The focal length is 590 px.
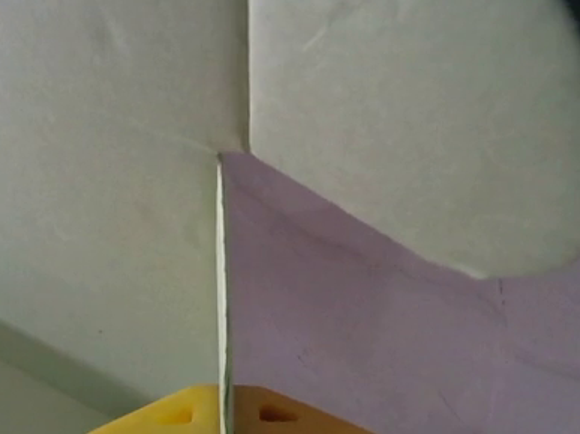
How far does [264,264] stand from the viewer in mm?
346

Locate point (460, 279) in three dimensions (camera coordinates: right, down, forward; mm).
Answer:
(92, 34, 334)

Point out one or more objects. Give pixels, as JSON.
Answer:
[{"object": "paper box", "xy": [33, 63]}]

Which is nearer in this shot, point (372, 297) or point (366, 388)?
point (366, 388)

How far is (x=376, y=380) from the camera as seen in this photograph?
0.292 metres

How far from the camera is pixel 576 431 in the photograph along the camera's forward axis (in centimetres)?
27.3

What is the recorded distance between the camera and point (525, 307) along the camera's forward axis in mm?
319

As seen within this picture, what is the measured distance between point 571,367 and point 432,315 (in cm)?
6.6

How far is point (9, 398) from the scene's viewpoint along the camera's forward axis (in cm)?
18.8

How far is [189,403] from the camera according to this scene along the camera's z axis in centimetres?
8.3

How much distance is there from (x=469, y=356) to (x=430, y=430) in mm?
45

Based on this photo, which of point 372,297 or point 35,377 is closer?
point 35,377

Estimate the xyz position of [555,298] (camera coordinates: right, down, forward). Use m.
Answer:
(0.136, 0.042, 0.322)

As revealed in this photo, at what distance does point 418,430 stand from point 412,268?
0.094m

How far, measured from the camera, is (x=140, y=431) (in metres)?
0.074

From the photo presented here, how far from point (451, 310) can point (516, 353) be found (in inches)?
1.42

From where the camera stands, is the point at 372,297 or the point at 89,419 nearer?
the point at 89,419

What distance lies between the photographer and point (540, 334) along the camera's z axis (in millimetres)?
308
